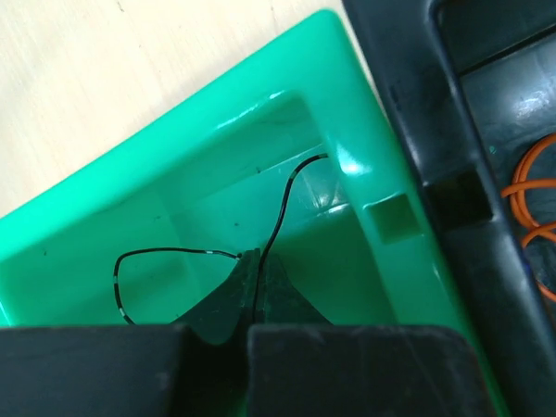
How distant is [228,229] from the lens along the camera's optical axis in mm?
158

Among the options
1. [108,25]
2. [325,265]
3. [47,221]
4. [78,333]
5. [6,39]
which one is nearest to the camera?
[78,333]

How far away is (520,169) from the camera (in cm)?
10.8

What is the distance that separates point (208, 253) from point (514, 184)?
0.391 ft

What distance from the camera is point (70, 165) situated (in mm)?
196

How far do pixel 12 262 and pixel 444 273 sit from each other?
0.398ft

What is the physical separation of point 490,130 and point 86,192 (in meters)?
0.118

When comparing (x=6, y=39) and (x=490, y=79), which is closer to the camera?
(x=490, y=79)

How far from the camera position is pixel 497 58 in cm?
10.6

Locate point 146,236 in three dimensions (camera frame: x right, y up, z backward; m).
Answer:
(-0.057, -0.012, -0.156)

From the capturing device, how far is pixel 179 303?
162mm

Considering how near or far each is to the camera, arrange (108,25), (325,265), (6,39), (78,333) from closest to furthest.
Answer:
1. (78,333)
2. (325,265)
3. (108,25)
4. (6,39)

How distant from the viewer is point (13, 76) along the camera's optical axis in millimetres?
201

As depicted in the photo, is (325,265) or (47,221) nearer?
(47,221)

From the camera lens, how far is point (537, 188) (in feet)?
0.353

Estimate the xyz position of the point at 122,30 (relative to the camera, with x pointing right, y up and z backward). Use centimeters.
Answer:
(-7.1, 8.1, -16.6)

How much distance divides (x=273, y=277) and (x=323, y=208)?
0.042m

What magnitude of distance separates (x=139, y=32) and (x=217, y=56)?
43 mm

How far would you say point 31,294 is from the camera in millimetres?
115

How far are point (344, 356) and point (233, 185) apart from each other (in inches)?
4.93

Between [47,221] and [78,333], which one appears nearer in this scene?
[78,333]

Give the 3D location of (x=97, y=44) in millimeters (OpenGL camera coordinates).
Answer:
(-86, 78, -173)

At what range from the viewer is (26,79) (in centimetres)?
19.7
